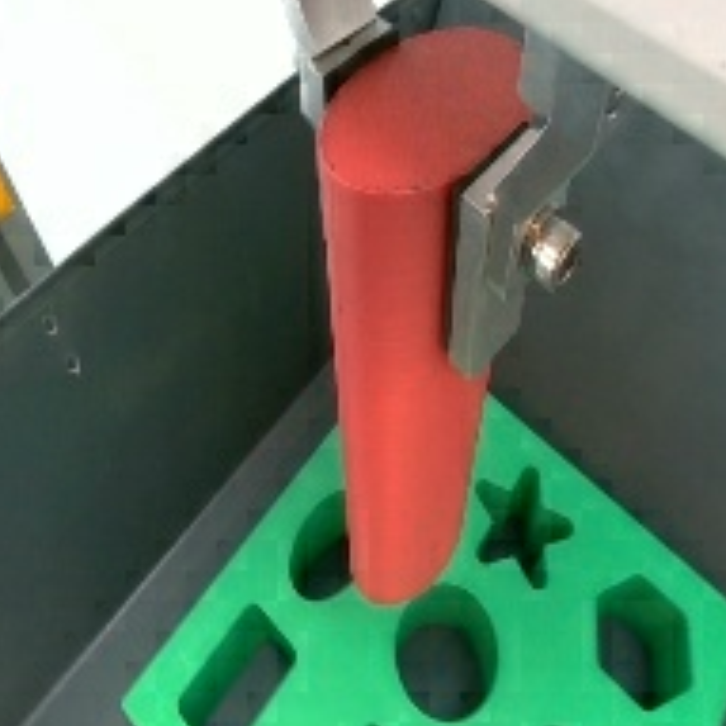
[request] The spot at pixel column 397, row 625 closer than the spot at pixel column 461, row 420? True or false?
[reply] False.
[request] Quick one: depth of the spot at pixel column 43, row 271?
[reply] 332 millimeters.
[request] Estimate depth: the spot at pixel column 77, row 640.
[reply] 341 millimeters.
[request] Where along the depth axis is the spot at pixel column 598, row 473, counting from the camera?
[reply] 367 millimeters.
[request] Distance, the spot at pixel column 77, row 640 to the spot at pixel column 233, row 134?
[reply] 233 millimeters.
